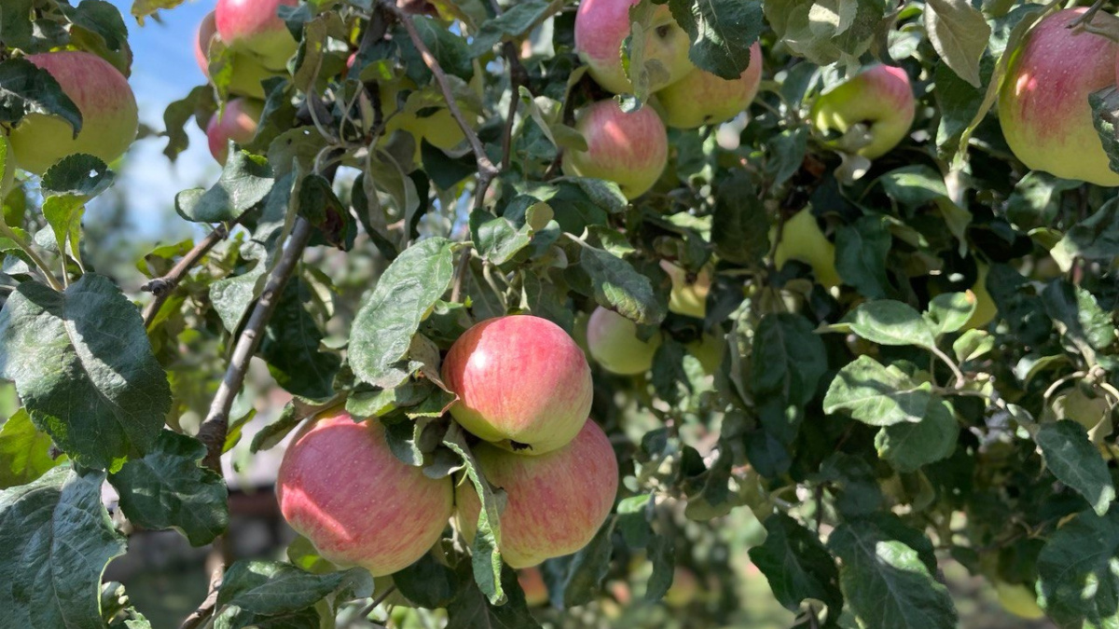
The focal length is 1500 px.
[request] need width of the apple located at (x=359, y=495)
Give it in centimeters.
[reply] That'd be about 7.7 centimeters.
[request] Is the leaf located at (x=398, y=310) nearer the camera than the green apple located at (x=94, y=109), or is it the reverse?
[reply] The leaf, I think.
[request] Does the green apple located at (x=94, y=109) measure less than 10 centimeters from side to side?
[reply] Yes.
[request] I'd like the distance from the camera to the apple located at (x=359, y=495). Give it in centimeters.
[reply] 64.9 centimeters or so.
[request] In three-dimensional space, how far apart are the apple cluster located at (x=511, y=456) and the apple located at (x=359, y=495), in centimeters?
[reply] roughly 7.1 centimeters
[request] Give an estimate of the overall length of the apple cluster located at (x=511, y=456). Give it in centimeters.
[reply] About 14.0 centimeters, I think.
[request] Say how far the leaf located at (x=398, y=310) is from the green apple located at (x=94, y=109). Give it in centimeters.
[reply] 26.5 centimeters
